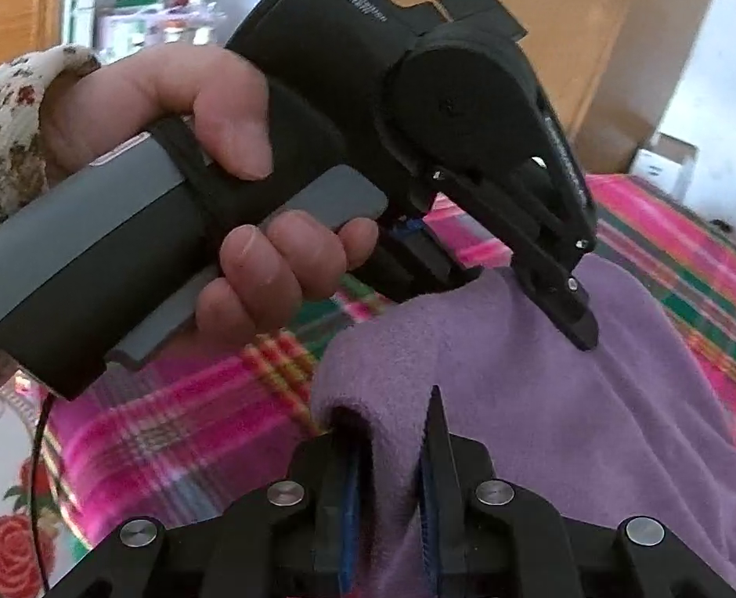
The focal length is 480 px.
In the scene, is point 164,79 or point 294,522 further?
point 164,79

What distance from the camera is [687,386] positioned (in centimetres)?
19.7

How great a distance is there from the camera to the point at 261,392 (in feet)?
0.70

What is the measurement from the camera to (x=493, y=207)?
15.0 centimetres

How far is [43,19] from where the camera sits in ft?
2.61

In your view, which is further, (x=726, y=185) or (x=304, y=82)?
(x=726, y=185)

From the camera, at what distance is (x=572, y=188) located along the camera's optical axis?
0.448 feet

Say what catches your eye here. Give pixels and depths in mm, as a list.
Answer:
- purple garment (618, 440): 163 mm

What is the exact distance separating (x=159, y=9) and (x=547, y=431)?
1249mm

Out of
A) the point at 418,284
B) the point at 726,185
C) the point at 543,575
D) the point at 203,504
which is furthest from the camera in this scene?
the point at 726,185

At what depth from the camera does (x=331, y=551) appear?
68 mm

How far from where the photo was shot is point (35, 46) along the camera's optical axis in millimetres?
830

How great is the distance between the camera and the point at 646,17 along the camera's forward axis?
2.939 feet

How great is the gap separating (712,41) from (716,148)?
0.35 m

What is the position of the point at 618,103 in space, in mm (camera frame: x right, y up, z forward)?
(659, 513, 1087)

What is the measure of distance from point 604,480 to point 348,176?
0.448ft

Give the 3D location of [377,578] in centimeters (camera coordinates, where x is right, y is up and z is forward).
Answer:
(0.1, -6.6, 10.2)

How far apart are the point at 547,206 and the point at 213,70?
113 mm
